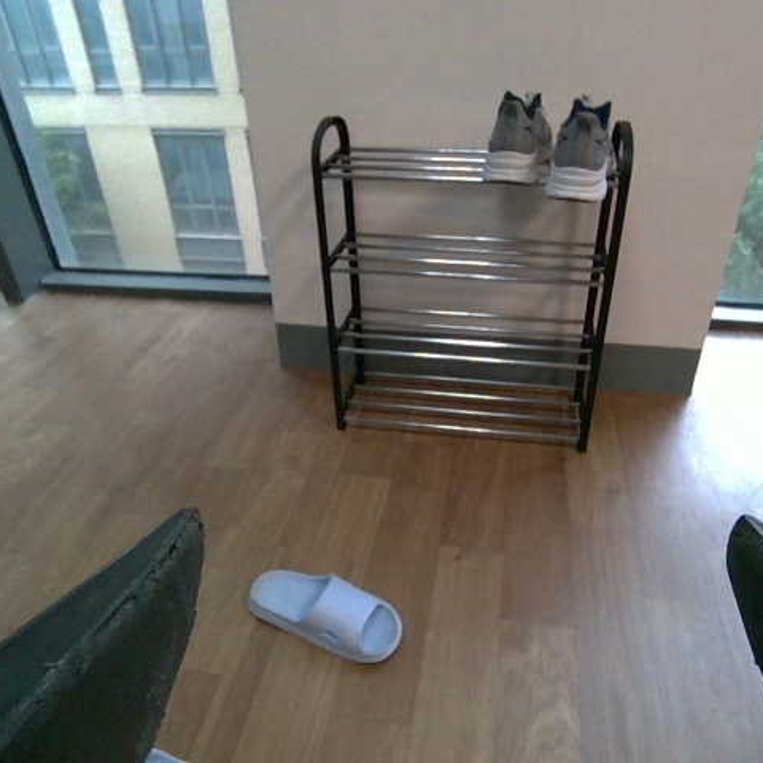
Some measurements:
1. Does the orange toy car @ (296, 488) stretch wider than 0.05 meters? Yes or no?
Orange toy car not found.
